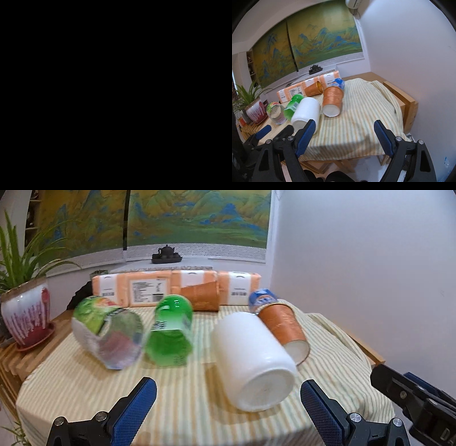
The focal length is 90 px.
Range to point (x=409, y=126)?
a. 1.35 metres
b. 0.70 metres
b

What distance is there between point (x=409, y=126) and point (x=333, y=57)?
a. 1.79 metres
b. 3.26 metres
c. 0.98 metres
a

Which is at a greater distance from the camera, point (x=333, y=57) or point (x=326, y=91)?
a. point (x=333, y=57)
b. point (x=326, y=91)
a

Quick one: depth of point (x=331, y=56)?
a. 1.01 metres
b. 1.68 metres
b

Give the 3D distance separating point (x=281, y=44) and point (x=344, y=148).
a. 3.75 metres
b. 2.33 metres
b

